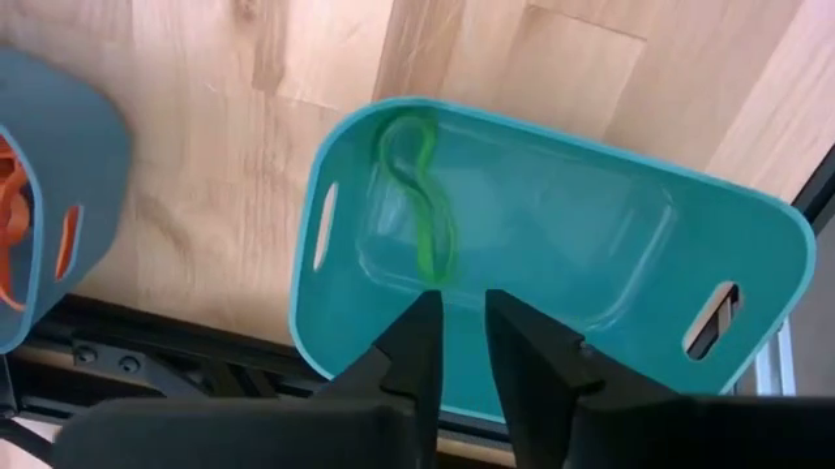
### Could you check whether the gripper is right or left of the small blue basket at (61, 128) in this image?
Right

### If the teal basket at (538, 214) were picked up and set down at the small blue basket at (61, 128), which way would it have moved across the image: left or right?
Left

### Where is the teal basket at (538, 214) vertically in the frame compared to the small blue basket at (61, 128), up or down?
Down

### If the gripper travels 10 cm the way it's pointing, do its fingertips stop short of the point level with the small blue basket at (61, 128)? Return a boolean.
False

